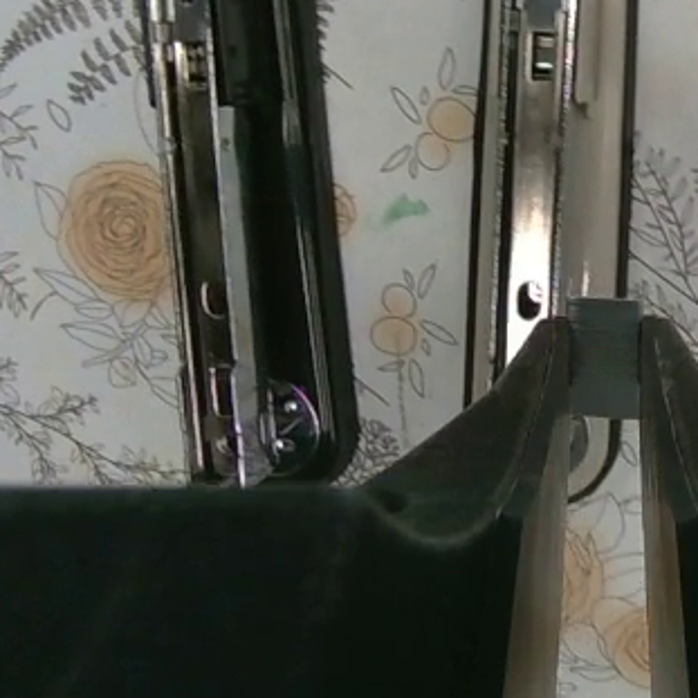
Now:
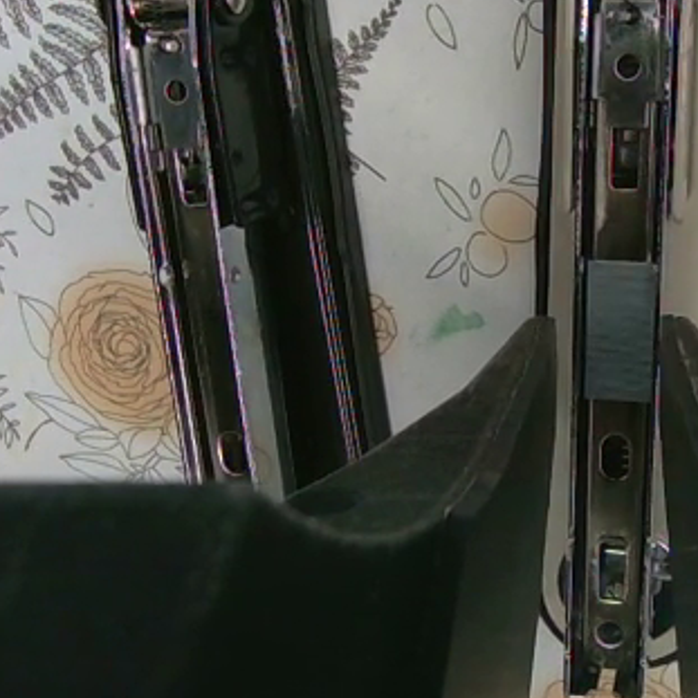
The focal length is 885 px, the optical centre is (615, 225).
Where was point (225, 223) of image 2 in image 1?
[221, 104]
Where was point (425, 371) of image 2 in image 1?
[377, 250]
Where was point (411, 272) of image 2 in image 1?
[369, 166]
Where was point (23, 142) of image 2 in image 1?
[49, 50]
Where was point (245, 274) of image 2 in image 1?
[233, 149]
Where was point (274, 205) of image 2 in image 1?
[259, 97]
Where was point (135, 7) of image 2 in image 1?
out of view
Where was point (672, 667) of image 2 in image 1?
[576, 513]
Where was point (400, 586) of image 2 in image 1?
on the gripper
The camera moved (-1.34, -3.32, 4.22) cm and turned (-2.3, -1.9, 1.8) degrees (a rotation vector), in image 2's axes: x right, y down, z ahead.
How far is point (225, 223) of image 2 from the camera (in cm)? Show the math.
Same point in image 1: (221, 104)
Lens distortion: small
Corrected for the turn = (221, 104) rotated by (2.3, 1.9, -1.8) degrees = (249, 81)
Disparity in y = 81 − 223 = -142 px
Pixels from centre = 81 − 225 = -144 px
Depth = (focal length × move down − pixels from centre × move ahead) / disparity = (885 × (-3.32) − (-144) × 4.22) / (-142) = (-2938.2 − (-607.68)) / (-142) = -2330.52 / (-142) = 16.4 cm
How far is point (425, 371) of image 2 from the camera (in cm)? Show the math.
Same point in image 1: (377, 250)
Lens distortion: small
Corrected for the turn = (377, 250) rotated by (2.3, 1.9, -1.8) degrees = (409, 221)
Disparity in y = 221 − 371 = -150 px
Pixels from centre = 221 − 225 = -4 px
Depth = (focal length × move down − pixels from centre × move ahead) / disparity = (885 × (-3.32) − (-4) × 4.22) / (-150) = (-2938.2 − (-16.88)) / (-150) = -2921.32 / (-150) = 19.5 cm
